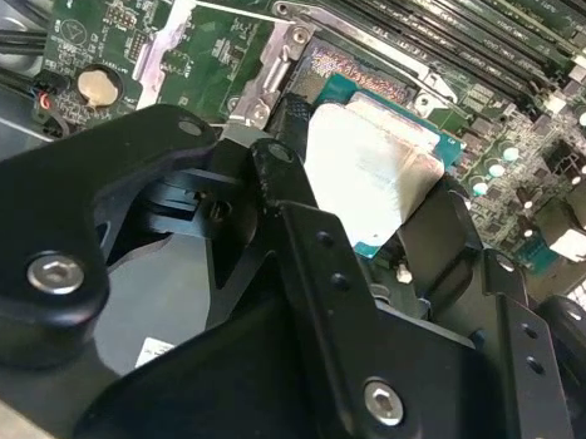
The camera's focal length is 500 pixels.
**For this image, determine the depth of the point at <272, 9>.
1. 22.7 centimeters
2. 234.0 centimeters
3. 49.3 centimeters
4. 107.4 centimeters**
1. 22.7 centimeters

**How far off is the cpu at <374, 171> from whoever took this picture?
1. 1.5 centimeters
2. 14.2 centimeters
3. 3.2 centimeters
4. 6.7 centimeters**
2. 14.2 centimeters

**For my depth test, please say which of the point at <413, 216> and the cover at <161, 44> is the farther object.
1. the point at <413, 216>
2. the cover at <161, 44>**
2. the cover at <161, 44>

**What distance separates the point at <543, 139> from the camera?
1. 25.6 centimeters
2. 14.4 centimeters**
1. 25.6 centimeters

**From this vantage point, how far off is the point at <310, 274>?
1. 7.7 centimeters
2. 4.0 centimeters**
1. 7.7 centimeters

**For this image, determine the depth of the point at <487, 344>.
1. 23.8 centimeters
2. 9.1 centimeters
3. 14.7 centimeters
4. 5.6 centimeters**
2. 9.1 centimeters

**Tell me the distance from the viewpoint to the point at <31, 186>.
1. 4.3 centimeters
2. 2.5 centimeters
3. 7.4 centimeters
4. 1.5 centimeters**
3. 7.4 centimeters

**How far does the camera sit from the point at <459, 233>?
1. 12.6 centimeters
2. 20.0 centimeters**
1. 12.6 centimeters

